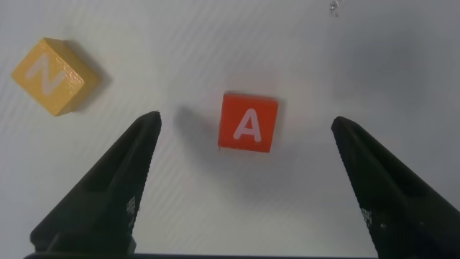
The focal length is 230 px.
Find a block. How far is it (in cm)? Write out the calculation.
Position in the image: (52, 74)
Opposite edges: (35, 98), (76, 55)
Size in the image = sqrt((76 - 35)^2 + (98 - 55)^2) = 59 px
Real size: about 3.1 cm
Depth = focal length * real size / size in the image = 230 * 3.1 / 59 = 12.1 cm
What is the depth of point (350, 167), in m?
0.106
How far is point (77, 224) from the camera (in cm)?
6.4
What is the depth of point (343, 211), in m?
0.160
